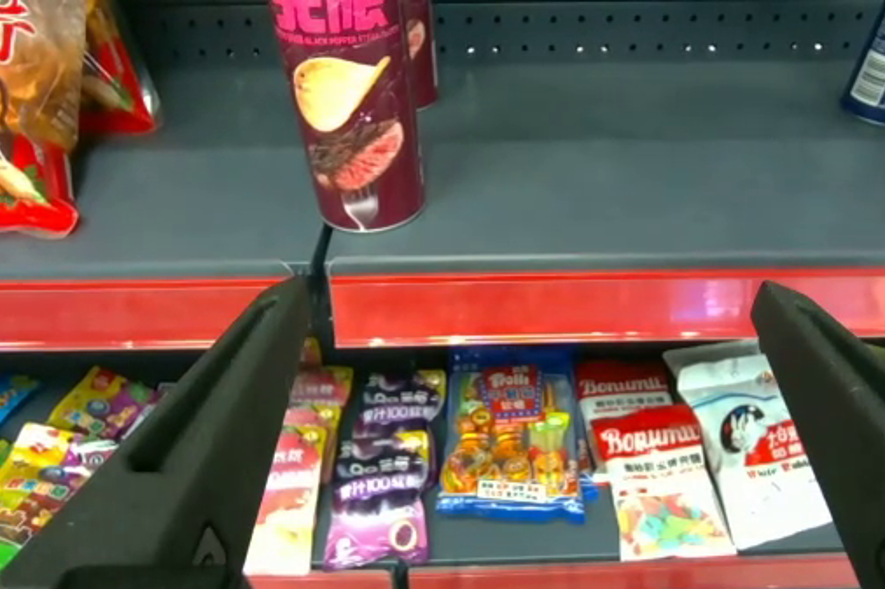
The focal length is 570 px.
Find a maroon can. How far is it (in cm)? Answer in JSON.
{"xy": [343, 35], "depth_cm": 25.6}
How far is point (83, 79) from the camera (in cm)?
40.2
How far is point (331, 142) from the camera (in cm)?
29.1
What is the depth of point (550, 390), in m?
0.72
